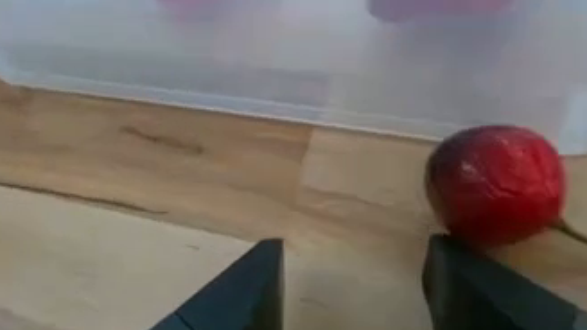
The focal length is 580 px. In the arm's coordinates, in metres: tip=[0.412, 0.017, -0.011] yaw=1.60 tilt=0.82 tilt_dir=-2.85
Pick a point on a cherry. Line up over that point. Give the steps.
Cherry: pixel (498, 183)
Going straight down, the gripper lands at: (376, 278)
Offset right in the picture ~ 0.025 m
Offset up in the picture ~ 0.009 m
Picture right, in the arm's axes = (cos(yaw), sin(yaw)) = (cos(1.60), sin(1.60)) = (-0.029, 1.000)
Picture up, in the arm's axes = (-sin(yaw), cos(yaw)) = (-1.000, -0.029)
Move = offset right * picture right + offset up * picture up = 0.025 * (-0.029, 1.000) + 0.009 * (-1.000, -0.029) = (-0.010, 0.025) m
Goal = tip + move = (0.412, 0.017) + (-0.010, 0.025) = (0.402, 0.042) m
Length of the move = sqrt((-0.010)**2 + 0.025**2) = 0.027 m
Lined up to begin with (within 0.02 m)? 0.027 >= 0.02, so no
